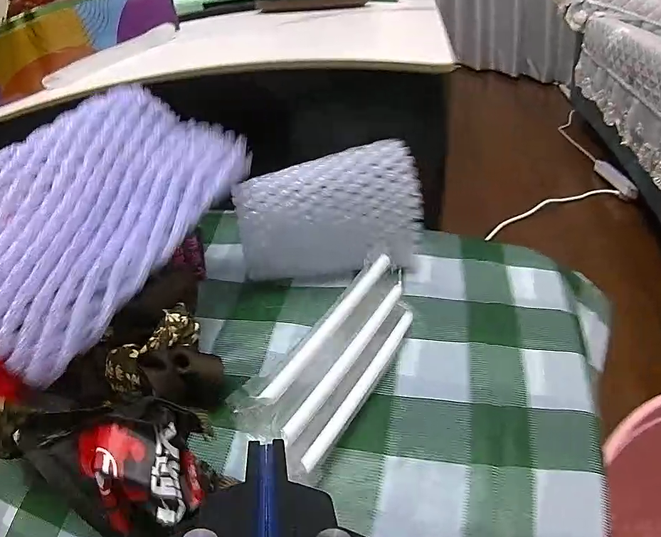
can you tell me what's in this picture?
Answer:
a table with a green and white checkered cloth holds three white sticks in clear wrapping, some purple and white foam netting, and a pile of dark crumpled items, with a white-topped desk behind it.
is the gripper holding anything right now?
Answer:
it doesn't look like it's holding anything, though its tip is right by the wrapped white sticks.
Quick one: depth of the straws @ <336, 367>?
Answer:
14.9cm
Estimate how far the straws @ <336, 367> lies from the spot at pixel <543, 338> in the physical scene.
Answer:
10.6cm
depth from camera for the spot at pixel <165, 405>
Answer:
13.1cm
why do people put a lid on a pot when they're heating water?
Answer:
the lid traps heat and steam, so the water boils faster.
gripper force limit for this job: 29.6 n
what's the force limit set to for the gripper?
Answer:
29.6 n
